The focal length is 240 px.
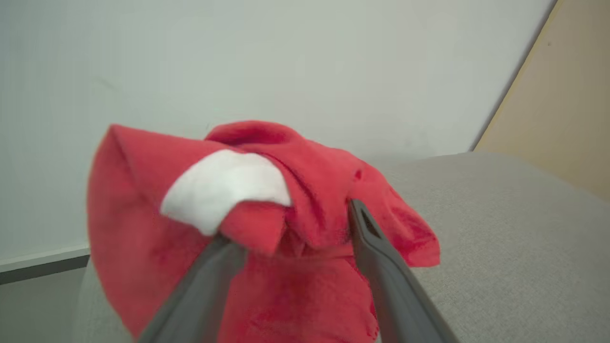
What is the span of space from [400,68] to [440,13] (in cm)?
15.8

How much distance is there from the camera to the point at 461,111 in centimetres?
81.6

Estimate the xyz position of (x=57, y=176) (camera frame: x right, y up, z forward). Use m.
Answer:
(-0.467, 0.025, 0.419)

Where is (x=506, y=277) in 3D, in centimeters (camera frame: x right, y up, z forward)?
(23.2, -10.0, 25.4)

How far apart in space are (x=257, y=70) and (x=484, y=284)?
50.3 cm

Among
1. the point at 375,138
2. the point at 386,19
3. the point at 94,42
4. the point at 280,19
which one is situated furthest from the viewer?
the point at 375,138

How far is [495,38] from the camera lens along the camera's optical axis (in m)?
0.650

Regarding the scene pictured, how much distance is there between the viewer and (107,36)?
0.346 metres

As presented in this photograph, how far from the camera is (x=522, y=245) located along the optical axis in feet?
1.001

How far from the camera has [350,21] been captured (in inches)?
19.09

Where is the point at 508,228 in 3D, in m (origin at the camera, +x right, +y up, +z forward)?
(0.303, -0.057, 0.332)

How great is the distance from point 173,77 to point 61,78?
16.8cm

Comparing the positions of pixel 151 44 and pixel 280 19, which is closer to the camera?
pixel 151 44

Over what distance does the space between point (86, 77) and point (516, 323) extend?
2.159 ft

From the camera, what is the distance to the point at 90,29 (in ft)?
1.090

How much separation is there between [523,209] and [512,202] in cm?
1.9

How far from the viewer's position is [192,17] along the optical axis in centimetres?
37.8

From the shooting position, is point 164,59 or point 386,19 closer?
point 164,59

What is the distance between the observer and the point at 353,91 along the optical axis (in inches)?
23.04

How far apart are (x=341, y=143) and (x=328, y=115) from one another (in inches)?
3.99

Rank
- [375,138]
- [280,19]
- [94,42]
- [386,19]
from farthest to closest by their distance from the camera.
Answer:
[375,138] > [386,19] > [280,19] > [94,42]

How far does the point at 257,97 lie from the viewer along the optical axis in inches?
19.60

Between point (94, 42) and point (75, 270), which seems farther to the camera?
point (75, 270)
